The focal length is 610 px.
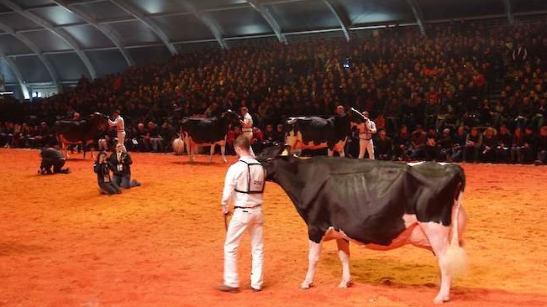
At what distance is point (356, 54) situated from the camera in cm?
2835

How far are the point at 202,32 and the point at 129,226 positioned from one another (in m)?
29.2

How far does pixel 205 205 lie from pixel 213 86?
18.8m

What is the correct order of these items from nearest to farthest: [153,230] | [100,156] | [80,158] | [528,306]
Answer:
1. [528,306]
2. [153,230]
3. [100,156]
4. [80,158]

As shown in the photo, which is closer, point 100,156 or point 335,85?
point 100,156

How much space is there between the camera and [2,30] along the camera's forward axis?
4549cm

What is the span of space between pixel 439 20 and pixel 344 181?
81.9 ft

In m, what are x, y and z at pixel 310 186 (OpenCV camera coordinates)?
(0.44, 0.39, 7.09)

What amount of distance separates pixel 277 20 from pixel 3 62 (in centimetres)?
2585

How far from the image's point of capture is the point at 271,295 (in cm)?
688

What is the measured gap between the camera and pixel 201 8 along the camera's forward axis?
36231 millimetres

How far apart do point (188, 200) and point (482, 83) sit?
13.5 meters

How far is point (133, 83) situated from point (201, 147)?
12.1 m

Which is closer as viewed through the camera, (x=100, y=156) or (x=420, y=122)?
(x=100, y=156)

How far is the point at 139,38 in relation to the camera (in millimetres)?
41600

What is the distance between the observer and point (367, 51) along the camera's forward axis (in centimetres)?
2799

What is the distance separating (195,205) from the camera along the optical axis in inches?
517

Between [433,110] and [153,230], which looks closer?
[153,230]

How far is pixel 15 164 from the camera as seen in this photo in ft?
75.7

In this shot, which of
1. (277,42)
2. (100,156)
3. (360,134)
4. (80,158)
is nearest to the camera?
(100,156)

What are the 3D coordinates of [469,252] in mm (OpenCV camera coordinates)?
(2788, 1416, 8420)

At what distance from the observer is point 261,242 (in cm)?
707

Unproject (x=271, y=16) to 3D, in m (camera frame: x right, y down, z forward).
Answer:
(-0.06, -7.74, 34.76)
